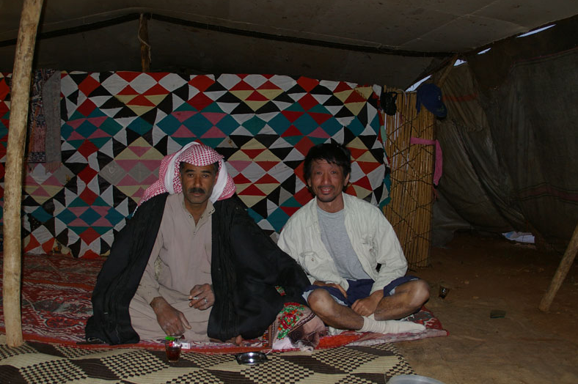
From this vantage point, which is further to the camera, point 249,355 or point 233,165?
point 233,165

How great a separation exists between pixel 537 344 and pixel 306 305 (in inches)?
58.5

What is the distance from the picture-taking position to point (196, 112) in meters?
4.70

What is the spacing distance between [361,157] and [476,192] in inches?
86.4

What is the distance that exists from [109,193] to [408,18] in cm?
367

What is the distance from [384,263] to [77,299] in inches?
91.0

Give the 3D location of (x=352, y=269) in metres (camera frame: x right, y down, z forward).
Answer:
(0.43, 0.53, 2.89)

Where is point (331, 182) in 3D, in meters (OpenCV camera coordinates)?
(0.28, -0.06, 2.81)

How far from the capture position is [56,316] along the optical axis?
2.83 metres

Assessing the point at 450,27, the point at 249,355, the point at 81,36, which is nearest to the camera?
the point at 249,355

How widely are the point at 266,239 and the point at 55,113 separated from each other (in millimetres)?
3400

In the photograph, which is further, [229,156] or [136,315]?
[229,156]

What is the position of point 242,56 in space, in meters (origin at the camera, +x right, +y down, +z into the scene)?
(-0.65, -1.88, 5.87)

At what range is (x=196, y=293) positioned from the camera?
7.98 feet

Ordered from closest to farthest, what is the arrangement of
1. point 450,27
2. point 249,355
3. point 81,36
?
point 249,355 → point 450,27 → point 81,36

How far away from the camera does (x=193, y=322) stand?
2.50 metres

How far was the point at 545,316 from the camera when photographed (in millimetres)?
3269

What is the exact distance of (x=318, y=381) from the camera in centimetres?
197

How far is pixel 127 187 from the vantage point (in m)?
4.69

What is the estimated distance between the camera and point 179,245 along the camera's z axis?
257 centimetres

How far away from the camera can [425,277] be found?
15.2 ft

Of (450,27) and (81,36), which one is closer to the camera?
(450,27)

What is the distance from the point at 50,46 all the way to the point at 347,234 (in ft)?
15.9
